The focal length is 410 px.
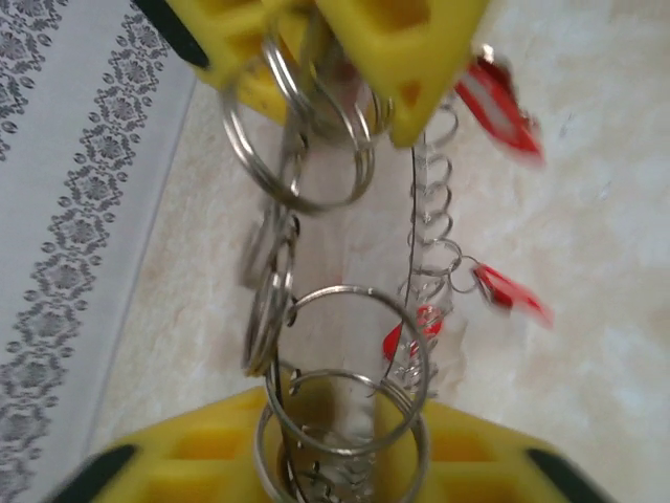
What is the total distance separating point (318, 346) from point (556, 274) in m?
0.176

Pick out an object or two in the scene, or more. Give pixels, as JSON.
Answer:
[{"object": "keys", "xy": [503, 105]}]

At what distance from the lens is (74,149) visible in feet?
1.707

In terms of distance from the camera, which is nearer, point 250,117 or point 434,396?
point 434,396

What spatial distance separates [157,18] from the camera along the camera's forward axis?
0.068 meters

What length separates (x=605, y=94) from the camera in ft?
0.808

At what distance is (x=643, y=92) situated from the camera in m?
0.234

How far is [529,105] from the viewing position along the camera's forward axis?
27.5 cm

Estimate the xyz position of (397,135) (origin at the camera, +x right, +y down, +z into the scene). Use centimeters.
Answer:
(1.3, -2.2, 7.5)

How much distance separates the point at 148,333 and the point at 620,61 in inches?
19.79

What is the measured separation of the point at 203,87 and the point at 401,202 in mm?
410

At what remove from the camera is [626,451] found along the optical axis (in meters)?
0.194

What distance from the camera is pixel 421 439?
68mm

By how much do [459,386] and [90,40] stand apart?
60.4cm

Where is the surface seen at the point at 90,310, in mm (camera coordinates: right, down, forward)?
(-310, 73, 534)

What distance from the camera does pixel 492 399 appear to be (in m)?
0.236

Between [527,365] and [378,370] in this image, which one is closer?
[527,365]

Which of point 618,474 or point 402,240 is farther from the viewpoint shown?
point 402,240
